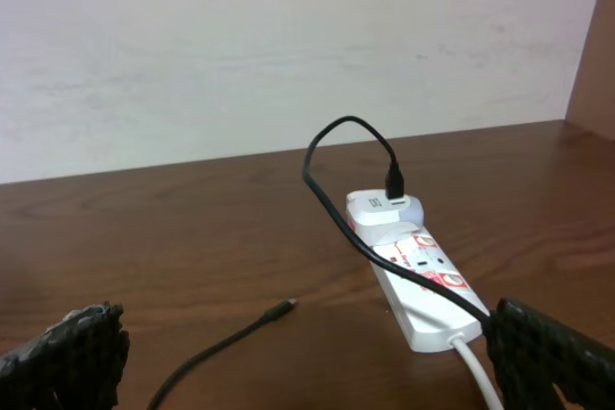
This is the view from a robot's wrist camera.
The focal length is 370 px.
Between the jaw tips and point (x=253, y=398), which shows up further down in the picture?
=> In the picture, point (x=253, y=398) appears further down.
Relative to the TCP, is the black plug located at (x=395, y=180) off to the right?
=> Yes
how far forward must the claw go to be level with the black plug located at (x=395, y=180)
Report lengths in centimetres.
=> 24 cm more.
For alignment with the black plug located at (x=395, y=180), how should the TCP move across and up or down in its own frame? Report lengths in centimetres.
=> Move the gripper 9 cm right and 5 cm down.
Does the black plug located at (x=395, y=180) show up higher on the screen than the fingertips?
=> Yes.
